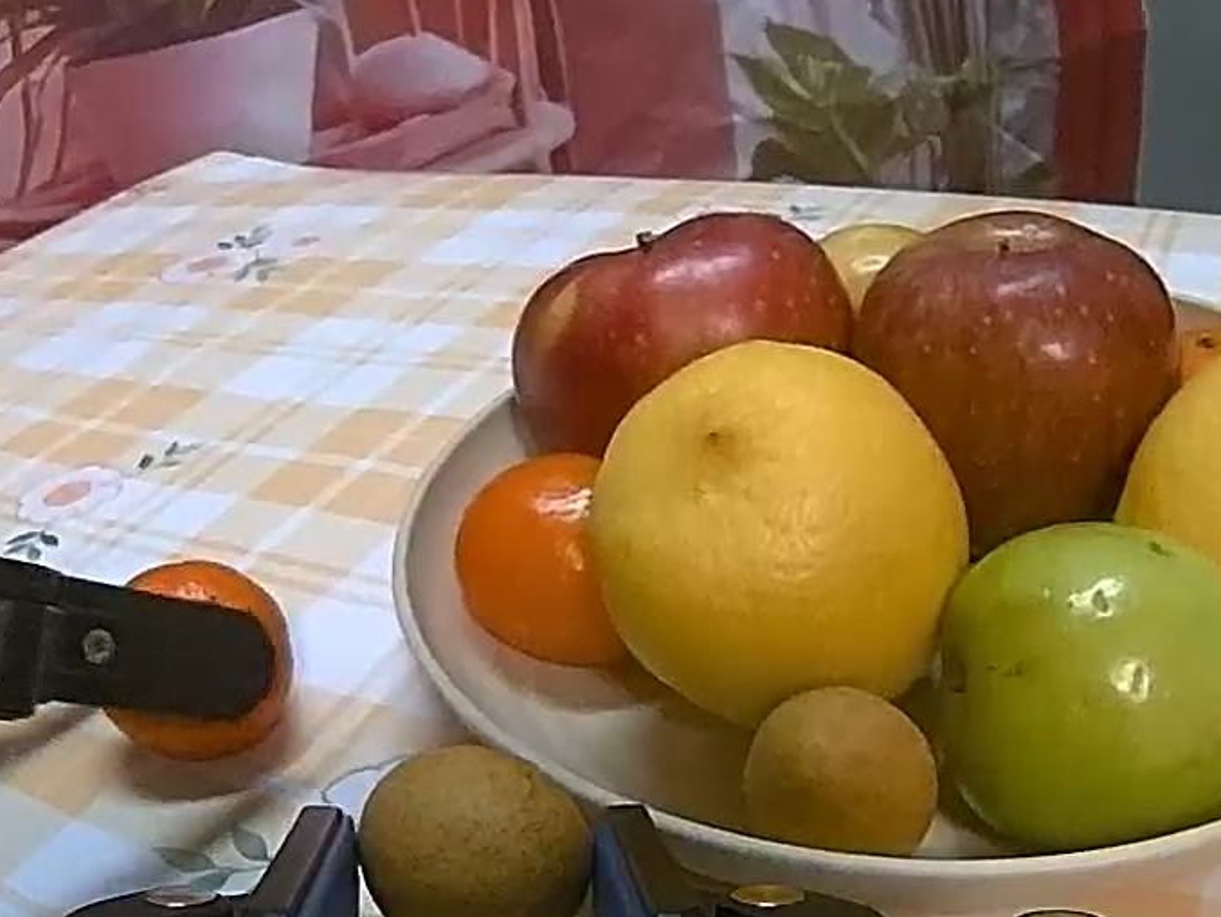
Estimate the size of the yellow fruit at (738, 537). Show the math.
True size ≈ 5.3 cm
Edges: (599, 566), (959, 492)
Apparent size = sqrt((959 - 599)^2 + (566 - 492)^2) = 368 px
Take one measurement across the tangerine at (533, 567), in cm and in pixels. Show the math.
True size ≈ 3.5 cm
Edges: (517, 464), (548, 660)
Apparent size = sqrt((548 - 517)^2 + (660 - 464)^2) = 198 px
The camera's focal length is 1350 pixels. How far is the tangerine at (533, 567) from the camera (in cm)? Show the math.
Depth = focal length * true size / apparent size = 1350 * 3.5 / 198 = 23.9 cm
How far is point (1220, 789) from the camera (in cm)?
15.5
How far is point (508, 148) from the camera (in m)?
0.792
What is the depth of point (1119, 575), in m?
0.163
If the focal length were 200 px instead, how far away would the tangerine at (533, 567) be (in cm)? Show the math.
Depth = focal length * true size / apparent size = 200 * 3.5 / 198 = 3.5 cm
